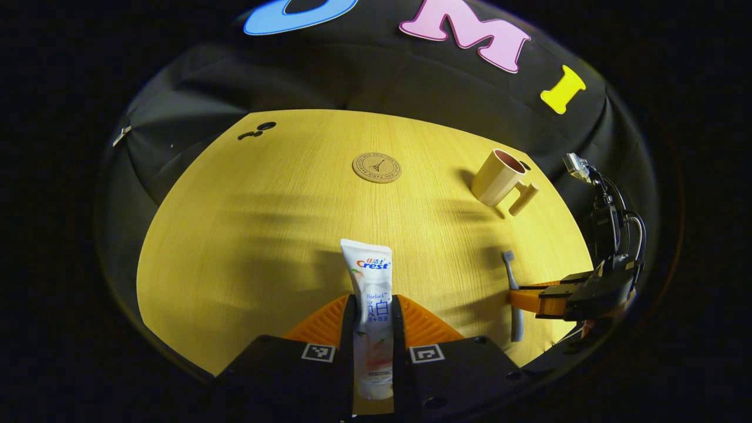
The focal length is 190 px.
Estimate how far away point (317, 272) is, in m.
0.204
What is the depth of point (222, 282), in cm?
16.2
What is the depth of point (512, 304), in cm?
19.5
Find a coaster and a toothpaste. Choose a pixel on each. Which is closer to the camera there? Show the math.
Coaster: at (376, 167), depth ≈ 33.8 cm
Toothpaste: at (371, 294), depth ≈ 11.9 cm
Comparison: 11.9 < 33.8
Closer to the camera: toothpaste
